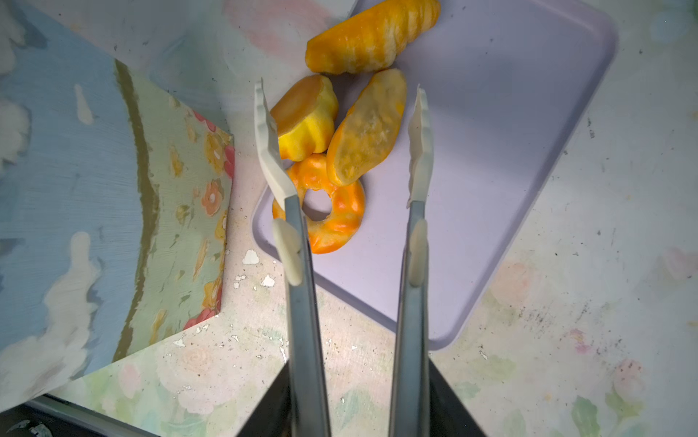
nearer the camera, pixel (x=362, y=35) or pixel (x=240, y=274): pixel (x=362, y=35)
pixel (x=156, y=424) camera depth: 325 millimetres
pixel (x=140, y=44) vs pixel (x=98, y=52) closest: pixel (x=98, y=52)
